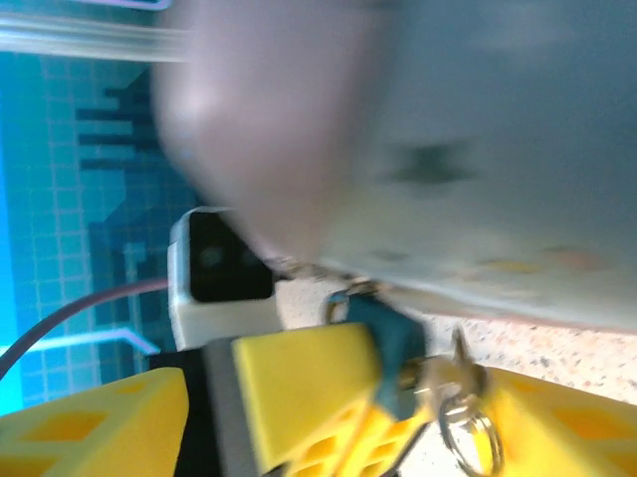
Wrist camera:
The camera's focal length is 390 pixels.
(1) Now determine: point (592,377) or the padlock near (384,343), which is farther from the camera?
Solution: point (592,377)
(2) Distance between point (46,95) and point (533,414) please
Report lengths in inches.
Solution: 31.5
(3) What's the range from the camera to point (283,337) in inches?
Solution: 4.0
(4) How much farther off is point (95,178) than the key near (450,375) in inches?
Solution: 22.7
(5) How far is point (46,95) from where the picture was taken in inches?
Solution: 25.1
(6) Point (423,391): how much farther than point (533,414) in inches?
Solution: 0.9
